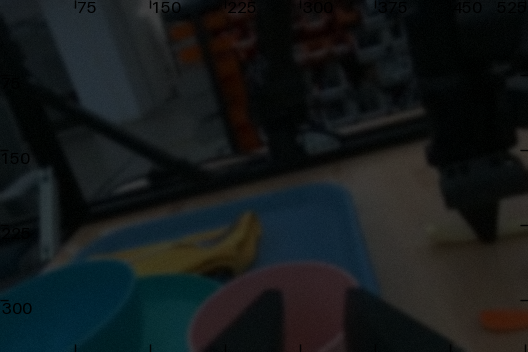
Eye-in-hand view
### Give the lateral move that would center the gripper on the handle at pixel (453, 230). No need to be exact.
Estimate: 159 mm right.

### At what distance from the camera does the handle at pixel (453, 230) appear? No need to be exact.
It's 421 mm away.

